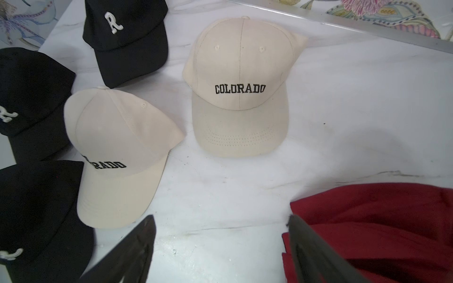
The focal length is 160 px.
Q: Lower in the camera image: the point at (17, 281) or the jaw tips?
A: In the camera image, the point at (17, 281) appears lower than the jaw tips.
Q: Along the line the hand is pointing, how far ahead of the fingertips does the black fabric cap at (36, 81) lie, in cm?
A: 25.7 cm or so.
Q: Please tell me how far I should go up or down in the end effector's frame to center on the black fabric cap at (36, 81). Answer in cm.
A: Shift 3.8 cm up.
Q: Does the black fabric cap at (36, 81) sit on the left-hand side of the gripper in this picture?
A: yes
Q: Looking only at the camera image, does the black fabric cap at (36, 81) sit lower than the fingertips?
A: No.
